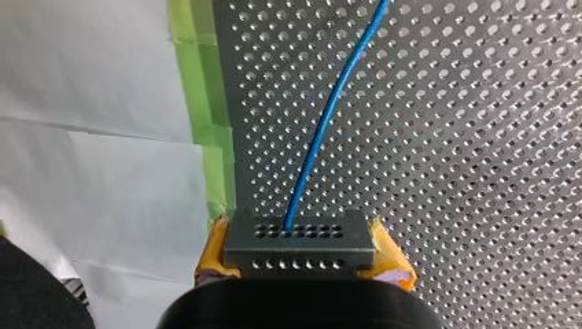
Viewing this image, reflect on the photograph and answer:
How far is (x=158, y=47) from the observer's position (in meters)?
0.47

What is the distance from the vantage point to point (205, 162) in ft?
1.70

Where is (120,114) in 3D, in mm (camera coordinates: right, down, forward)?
(-217, -77, 520)

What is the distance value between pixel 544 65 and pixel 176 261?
52.1cm

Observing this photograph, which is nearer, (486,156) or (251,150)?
(486,156)

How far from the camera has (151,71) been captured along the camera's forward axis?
48.1 cm

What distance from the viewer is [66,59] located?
50.4 centimetres

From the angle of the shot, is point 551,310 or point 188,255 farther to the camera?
point 188,255

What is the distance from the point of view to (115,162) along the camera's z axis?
557 millimetres

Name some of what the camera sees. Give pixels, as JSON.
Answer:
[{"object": "blue cable", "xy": [330, 115]}, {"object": "grey connector", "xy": [299, 237]}]

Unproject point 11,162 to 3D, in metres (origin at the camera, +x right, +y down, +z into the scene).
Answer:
(-0.412, -0.020, 0.607)

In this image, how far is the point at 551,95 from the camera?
0.40 metres

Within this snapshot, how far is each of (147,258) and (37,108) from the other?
10.24 inches

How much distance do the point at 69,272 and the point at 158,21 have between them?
1.613 feet

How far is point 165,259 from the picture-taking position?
0.62 meters

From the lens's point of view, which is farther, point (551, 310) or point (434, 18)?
point (551, 310)

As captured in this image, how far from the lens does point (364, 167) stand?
47.2 cm

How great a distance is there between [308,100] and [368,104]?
0.07 metres
